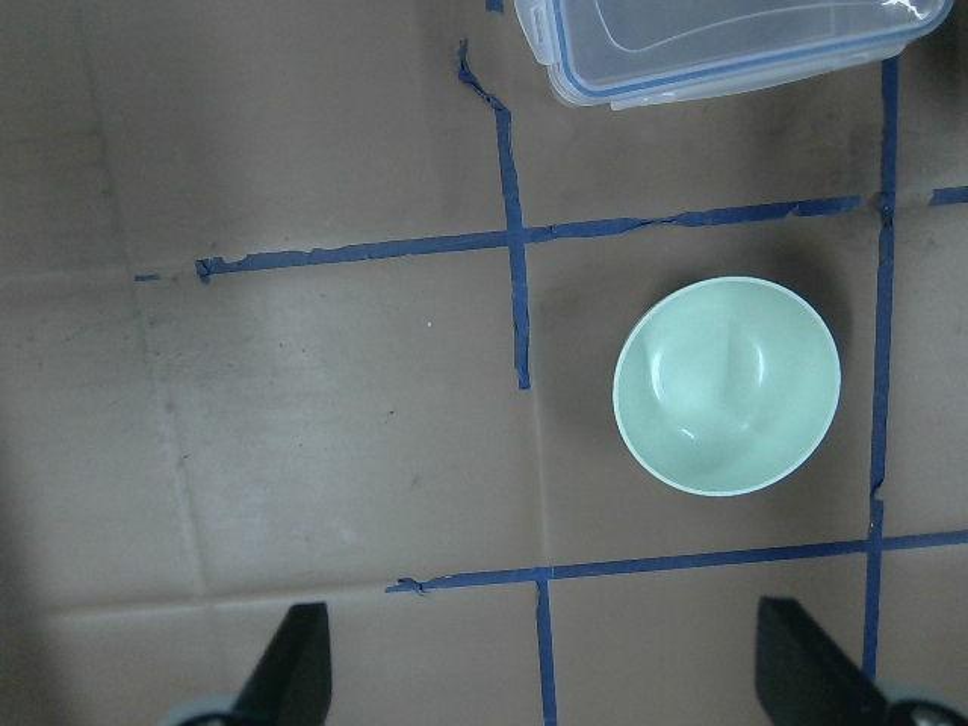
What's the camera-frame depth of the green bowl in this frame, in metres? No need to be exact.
0.46m.
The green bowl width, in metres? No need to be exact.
0.13m.
